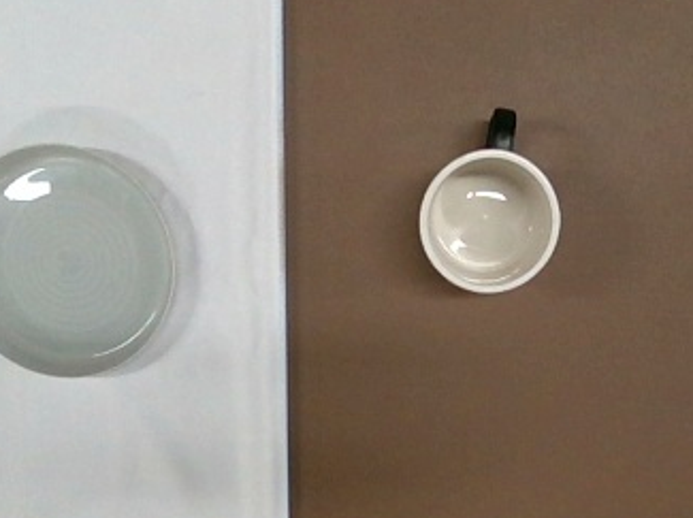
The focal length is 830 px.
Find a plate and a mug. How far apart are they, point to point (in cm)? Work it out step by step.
Plate: pixel (60, 241), depth ≈ 65.9 cm
Mug: pixel (491, 207), depth ≈ 63.6 cm
Gap in the image plane ≈ 34.3 cm
Depth gap = 65.9 − 63.6 = 2.3 cm
Straight-line distance = √(gap in the image plane² + depth gap²) = √(34.3² + 2.3²) = 34.4 cm
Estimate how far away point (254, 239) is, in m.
0.656
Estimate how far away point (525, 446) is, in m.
0.678
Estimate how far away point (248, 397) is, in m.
0.682
